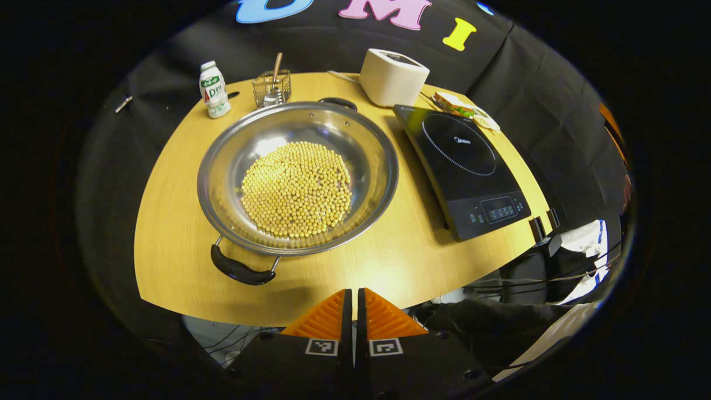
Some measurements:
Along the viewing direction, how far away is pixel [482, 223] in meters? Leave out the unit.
0.239

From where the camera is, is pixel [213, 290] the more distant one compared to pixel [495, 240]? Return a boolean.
False

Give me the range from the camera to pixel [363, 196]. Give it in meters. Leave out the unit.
0.259

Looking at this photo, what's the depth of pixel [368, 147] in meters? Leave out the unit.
0.275

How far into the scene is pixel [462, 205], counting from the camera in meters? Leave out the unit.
0.249

